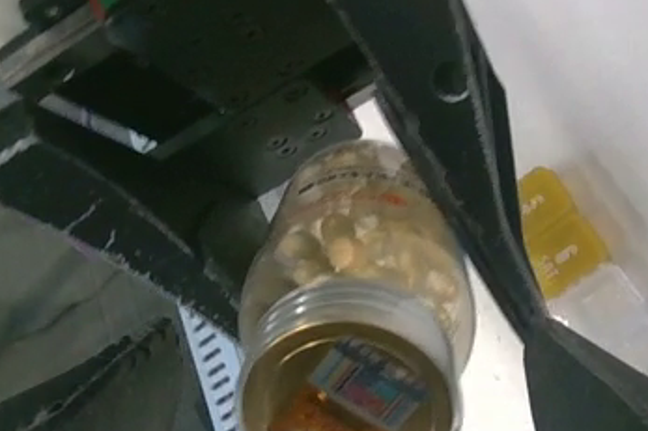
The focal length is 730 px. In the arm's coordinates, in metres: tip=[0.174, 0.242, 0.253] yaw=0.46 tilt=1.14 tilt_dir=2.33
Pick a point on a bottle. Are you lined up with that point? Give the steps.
Bottle: at (355, 318)
Going straight down, the gripper lands at: (354, 329)
Gap right in the picture ≈ 0.018 m
Gap up in the picture ≈ 0.000 m
Picture right, in the arm's axes = (cos(yaw), sin(yaw)) = (cos(0.46), sin(0.46)) = (0.896, 0.444)
Picture up, in the arm's axes = (-sin(yaw), cos(yaw)) = (-0.444, 0.896)
Move = gap right × picture right + gap up × picture up = 0.018 × (0.896, 0.444) + 0.000 × (-0.444, 0.896) = (0.016, 0.008) m
Target = tip + move = (0.174, 0.242) + (0.016, 0.008) = (0.190, 0.250) m
Length of the move = √(0.016² + 0.008²) = 0.018 m
Lined up (within 0.02 m)? 0.018 < 0.02, so yes
